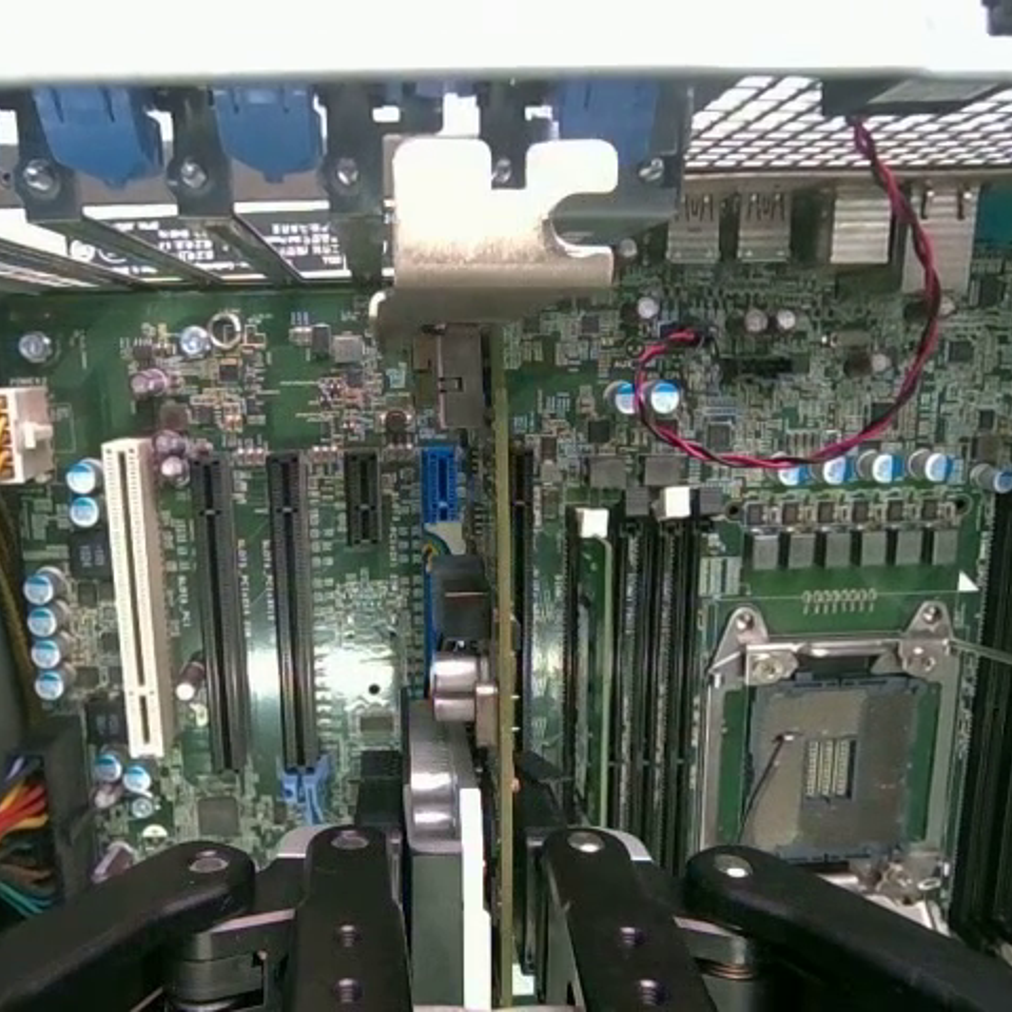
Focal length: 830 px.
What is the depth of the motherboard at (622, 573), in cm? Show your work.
Physical size: about 27.0 cm
Opposite edges: (28, 588), (985, 565)
Apparent size = sqrt((985 - 28)^2 + (588 - 565)^2) = 957 px
Depth = focal length * physical size / apparent size = 830 * 27.0 / 957 = 23.4 cm
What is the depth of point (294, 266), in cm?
19.6
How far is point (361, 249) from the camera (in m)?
0.158
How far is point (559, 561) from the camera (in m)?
0.232
